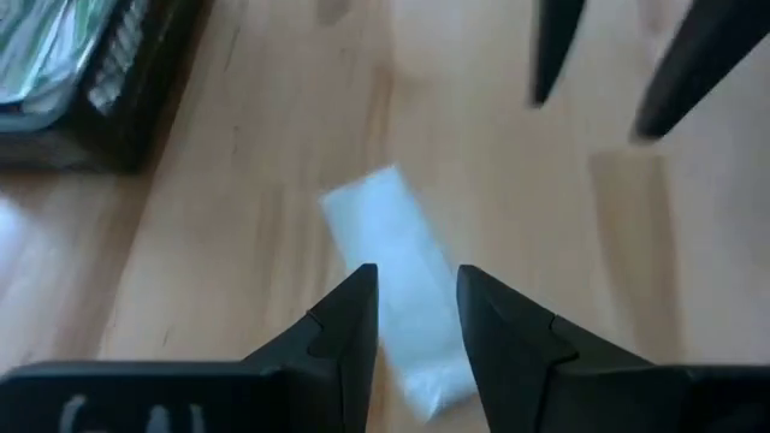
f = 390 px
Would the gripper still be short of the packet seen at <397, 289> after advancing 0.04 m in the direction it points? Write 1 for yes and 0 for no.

0

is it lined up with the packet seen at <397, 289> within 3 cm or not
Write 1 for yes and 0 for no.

1

